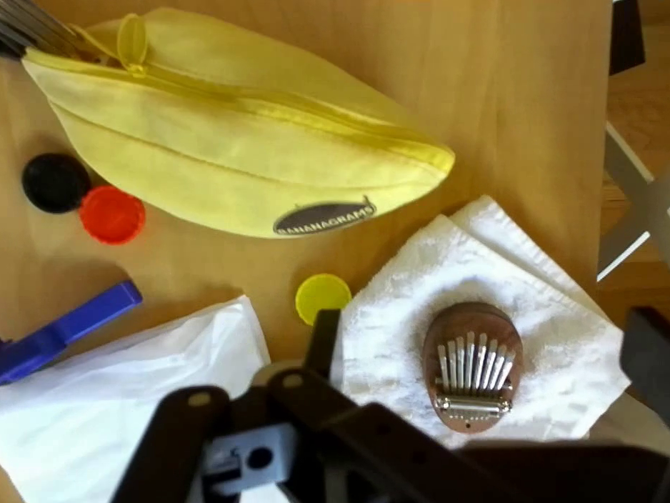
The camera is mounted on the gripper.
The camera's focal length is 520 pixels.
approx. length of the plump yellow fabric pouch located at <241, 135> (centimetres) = 19
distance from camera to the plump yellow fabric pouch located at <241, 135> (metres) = 0.23
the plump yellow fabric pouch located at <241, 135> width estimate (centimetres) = 10
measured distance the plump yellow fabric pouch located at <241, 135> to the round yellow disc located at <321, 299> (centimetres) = 10
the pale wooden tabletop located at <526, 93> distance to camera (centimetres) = 28
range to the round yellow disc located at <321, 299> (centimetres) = 30
